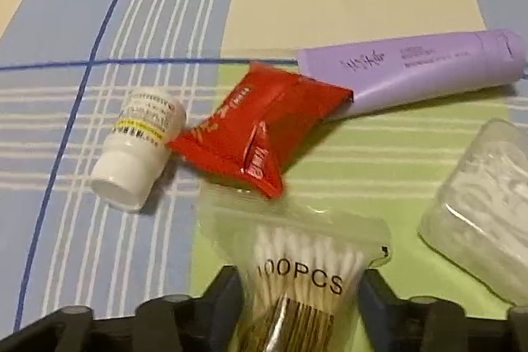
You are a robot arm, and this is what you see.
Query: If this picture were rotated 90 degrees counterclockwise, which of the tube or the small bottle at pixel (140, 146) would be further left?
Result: the tube
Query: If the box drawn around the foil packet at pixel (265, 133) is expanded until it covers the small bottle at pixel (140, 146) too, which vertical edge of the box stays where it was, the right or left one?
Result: right
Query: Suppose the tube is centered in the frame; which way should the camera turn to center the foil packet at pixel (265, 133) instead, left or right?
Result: left
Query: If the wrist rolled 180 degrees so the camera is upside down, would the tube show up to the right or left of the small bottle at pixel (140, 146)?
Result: left
